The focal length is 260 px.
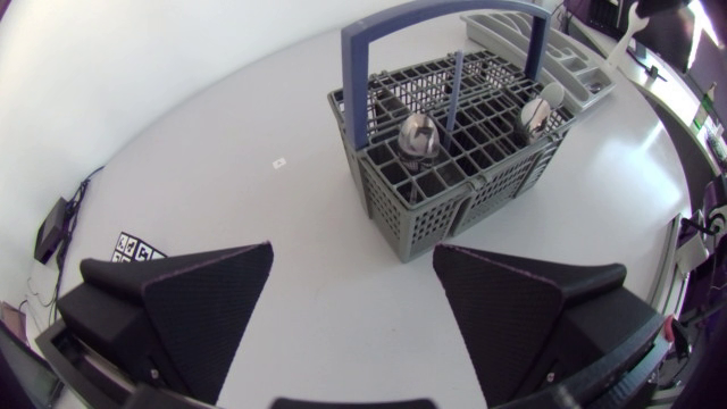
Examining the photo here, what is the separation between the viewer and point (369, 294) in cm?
24.0

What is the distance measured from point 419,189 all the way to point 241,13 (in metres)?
0.590

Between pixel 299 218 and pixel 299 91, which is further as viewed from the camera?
pixel 299 91

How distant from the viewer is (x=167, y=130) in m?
0.472

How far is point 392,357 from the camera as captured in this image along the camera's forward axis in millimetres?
201

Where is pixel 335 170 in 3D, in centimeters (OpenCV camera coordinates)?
(-2.2, -1.9, 33.2)

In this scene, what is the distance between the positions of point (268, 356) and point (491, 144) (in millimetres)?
287

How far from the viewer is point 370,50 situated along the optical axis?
1.665ft

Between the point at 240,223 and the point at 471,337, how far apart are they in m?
0.300

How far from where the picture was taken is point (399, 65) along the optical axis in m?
0.459

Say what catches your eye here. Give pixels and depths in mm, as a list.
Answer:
- basket [456,170]: 171 mm

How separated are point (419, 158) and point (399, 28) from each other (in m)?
0.087

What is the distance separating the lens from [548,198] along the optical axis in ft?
0.863

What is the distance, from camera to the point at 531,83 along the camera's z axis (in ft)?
0.707

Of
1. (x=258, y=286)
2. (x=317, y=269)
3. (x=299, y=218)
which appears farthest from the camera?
(x=299, y=218)

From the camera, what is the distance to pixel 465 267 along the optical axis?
8.1cm

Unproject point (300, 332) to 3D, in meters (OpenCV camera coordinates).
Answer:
(-0.053, 0.148, 0.225)

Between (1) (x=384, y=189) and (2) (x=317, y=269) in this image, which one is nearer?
(1) (x=384, y=189)
